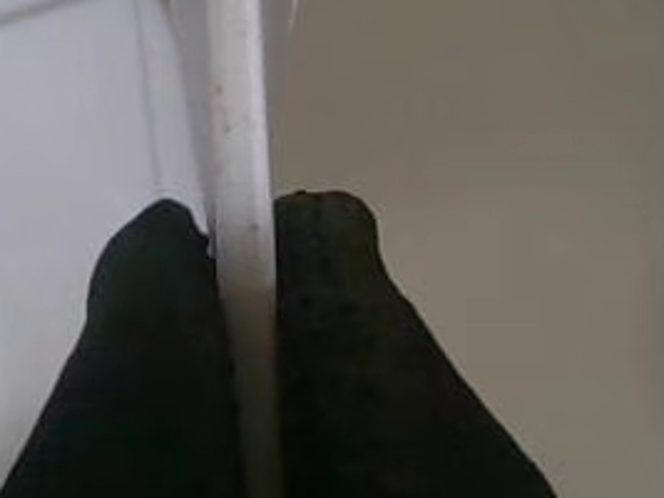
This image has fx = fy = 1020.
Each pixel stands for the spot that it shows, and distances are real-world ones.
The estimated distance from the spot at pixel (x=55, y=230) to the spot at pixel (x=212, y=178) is sixty-seven millimetres.
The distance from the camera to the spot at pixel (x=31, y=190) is one hundred forty-eight millimetres.
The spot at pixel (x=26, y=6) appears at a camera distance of one hundred forty-nine millimetres.
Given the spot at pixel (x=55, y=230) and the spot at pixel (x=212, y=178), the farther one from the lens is the spot at pixel (x=55, y=230).
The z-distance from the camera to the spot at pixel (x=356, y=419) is sixty-seven millimetres.
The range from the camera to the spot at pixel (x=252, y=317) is eighty-two millimetres.
